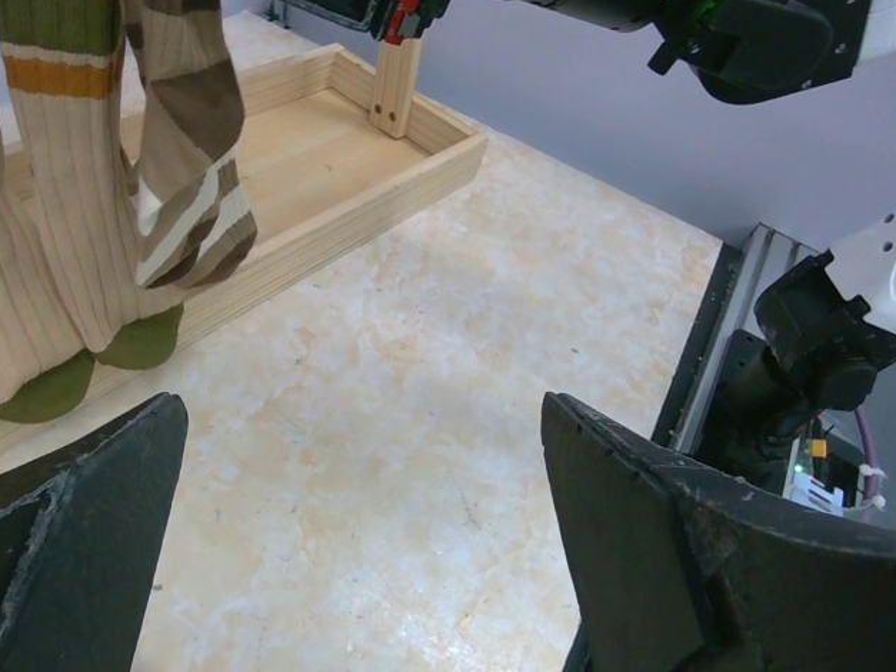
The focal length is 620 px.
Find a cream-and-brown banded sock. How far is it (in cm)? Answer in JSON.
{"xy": [193, 210], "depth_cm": 33.2}
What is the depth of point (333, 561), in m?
0.394
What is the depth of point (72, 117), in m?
0.289
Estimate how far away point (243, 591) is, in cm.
37.3
